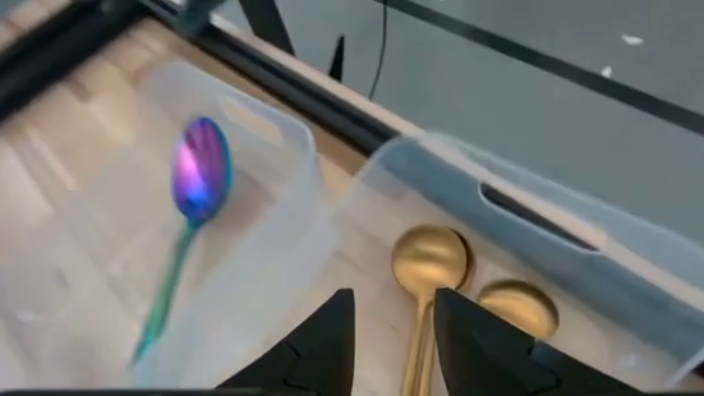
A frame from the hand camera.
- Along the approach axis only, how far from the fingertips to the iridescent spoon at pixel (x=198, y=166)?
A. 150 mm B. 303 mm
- A. 150 mm
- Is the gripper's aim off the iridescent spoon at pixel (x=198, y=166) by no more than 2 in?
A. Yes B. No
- B. No
